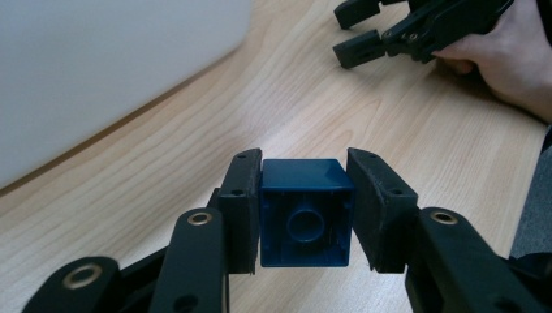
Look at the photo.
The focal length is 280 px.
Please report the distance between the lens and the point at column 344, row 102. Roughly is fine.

Roughly 24 centimeters from the viewpoint.

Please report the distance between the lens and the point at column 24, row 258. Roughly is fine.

Roughly 15 centimeters from the viewpoint.

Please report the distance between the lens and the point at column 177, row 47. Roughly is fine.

Roughly 18 centimeters from the viewpoint.

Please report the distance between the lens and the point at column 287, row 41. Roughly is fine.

Roughly 27 centimeters from the viewpoint.

